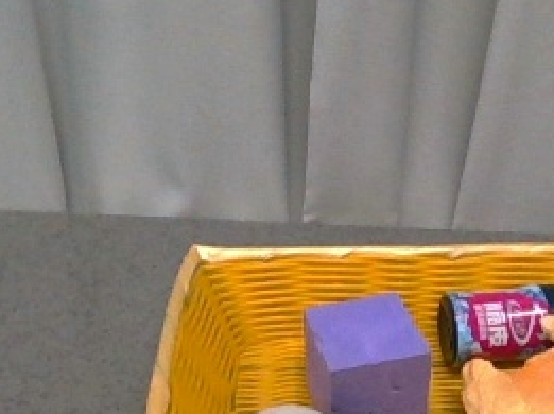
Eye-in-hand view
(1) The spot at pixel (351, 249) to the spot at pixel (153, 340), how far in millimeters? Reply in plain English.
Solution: The spot at pixel (153, 340) lies at a distance from the spot at pixel (351, 249) of about 145 mm.
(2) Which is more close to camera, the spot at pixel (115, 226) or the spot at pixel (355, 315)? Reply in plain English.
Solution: From the camera's viewpoint, the closer of the spot at pixel (115, 226) and the spot at pixel (355, 315) is the spot at pixel (355, 315).
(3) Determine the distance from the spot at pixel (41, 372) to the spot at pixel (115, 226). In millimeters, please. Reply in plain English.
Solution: The distance from the spot at pixel (41, 372) to the spot at pixel (115, 226) is 191 mm.
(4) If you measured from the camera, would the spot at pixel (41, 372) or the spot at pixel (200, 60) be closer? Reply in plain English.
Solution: The spot at pixel (41, 372) and the spot at pixel (200, 60) differ in depth, and the closer of them is the spot at pixel (41, 372).
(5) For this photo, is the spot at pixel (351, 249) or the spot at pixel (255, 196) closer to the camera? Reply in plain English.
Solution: Checking the spot at pixel (351, 249) against the spot at pixel (255, 196), the one with less depth is the spot at pixel (351, 249).
